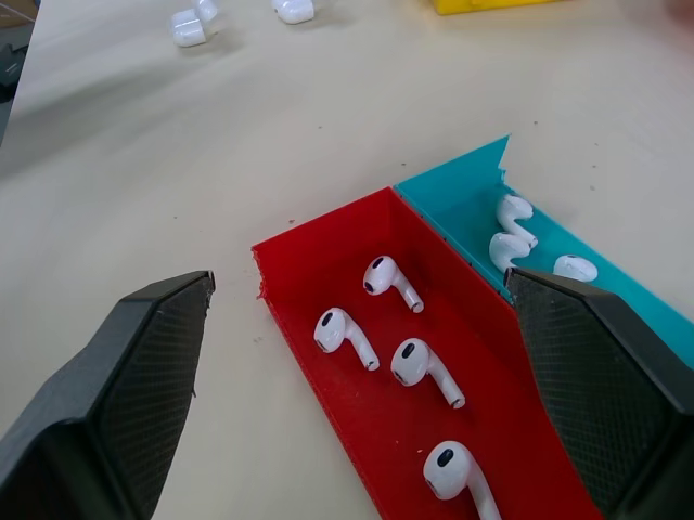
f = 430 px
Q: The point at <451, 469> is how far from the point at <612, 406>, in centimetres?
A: 9.2 centimeters.
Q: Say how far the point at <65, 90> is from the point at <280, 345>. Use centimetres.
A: 38.1 centimeters.
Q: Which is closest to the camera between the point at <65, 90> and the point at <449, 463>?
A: The point at <449, 463>.
